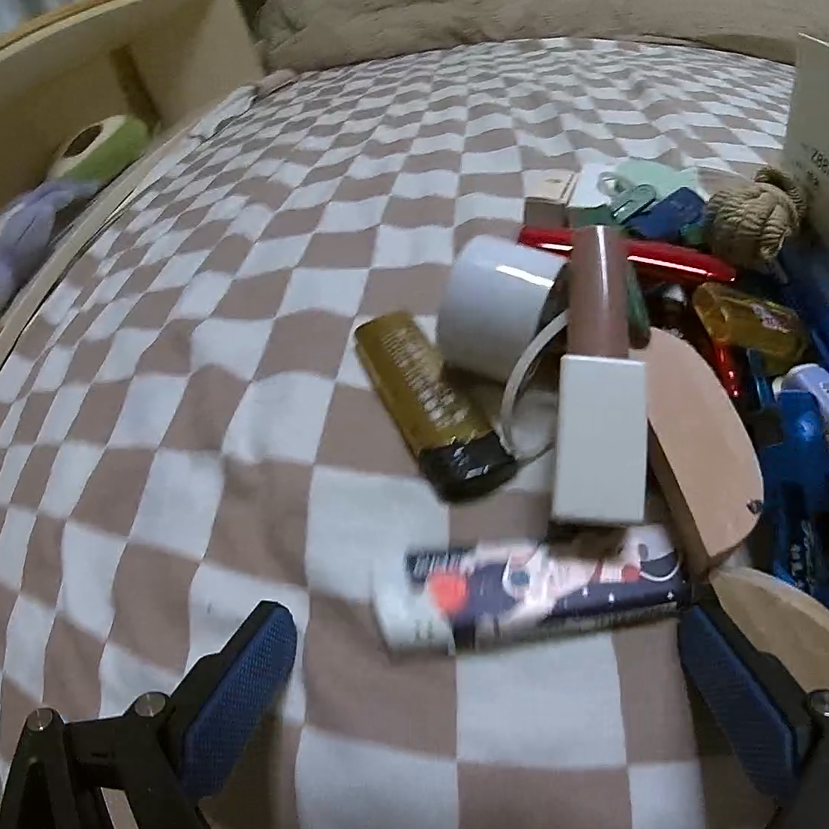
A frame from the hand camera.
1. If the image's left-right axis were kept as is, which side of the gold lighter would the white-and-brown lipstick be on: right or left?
Right
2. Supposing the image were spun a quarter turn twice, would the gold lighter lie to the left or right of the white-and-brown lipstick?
Right
